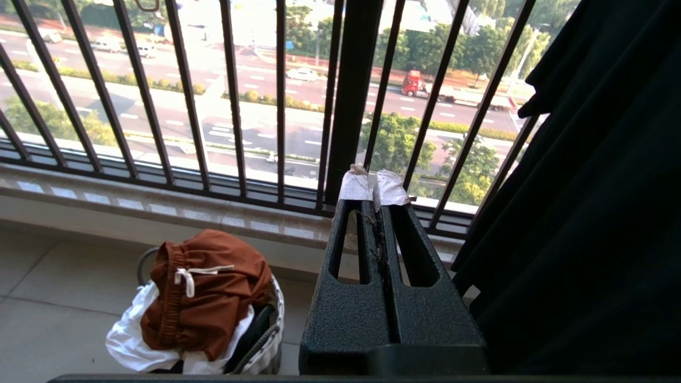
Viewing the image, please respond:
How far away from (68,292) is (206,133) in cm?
76.9

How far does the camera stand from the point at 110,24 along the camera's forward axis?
840 millimetres

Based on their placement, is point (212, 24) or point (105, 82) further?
point (105, 82)

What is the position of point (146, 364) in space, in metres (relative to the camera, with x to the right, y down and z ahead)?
(-0.427, 0.373, 0.735)

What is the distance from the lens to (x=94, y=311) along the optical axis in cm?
115.1

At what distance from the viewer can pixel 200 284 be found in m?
0.78

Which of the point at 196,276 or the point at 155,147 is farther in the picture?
the point at 155,147

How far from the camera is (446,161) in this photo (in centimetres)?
102.0

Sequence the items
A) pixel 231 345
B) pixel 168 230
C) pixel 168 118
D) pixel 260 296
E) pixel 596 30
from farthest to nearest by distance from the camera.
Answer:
pixel 168 230 → pixel 168 118 → pixel 260 296 → pixel 231 345 → pixel 596 30

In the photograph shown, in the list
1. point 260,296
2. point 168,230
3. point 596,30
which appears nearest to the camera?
point 596,30

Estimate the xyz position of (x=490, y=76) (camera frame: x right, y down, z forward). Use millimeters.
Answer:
(345, -272, 817)

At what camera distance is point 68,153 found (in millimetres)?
1181

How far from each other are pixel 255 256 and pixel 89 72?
662mm

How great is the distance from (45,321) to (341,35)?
1287mm

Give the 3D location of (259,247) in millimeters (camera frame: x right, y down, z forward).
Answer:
(-301, 199, 1218)

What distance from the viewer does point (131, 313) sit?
0.80m

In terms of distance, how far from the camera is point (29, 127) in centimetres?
112.6

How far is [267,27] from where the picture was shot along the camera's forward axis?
31.62 inches

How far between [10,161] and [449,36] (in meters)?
1.44

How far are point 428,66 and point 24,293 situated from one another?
1489 millimetres

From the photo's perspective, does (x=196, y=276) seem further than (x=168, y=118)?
No

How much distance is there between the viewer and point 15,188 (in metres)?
1.14

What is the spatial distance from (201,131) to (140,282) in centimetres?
45.1
